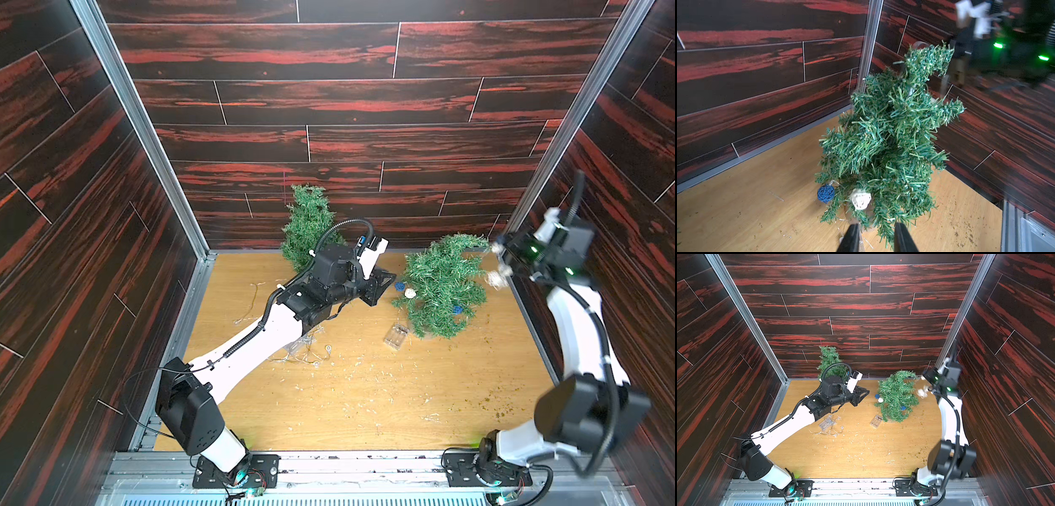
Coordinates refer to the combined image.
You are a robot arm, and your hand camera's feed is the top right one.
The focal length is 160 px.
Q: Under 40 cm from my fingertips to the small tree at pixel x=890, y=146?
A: Yes.
